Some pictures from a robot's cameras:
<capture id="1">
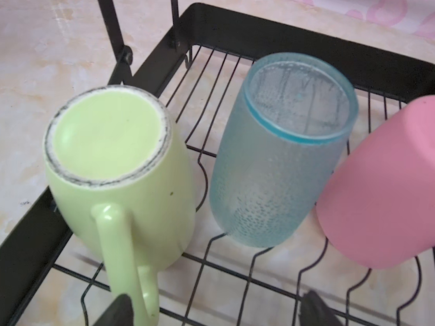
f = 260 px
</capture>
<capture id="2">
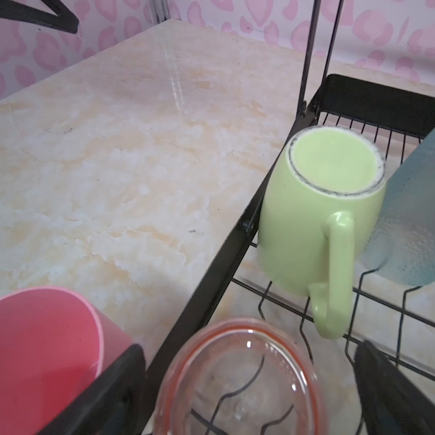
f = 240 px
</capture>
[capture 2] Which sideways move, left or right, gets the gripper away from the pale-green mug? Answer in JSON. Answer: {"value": "left"}
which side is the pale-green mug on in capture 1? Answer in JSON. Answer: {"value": "left"}
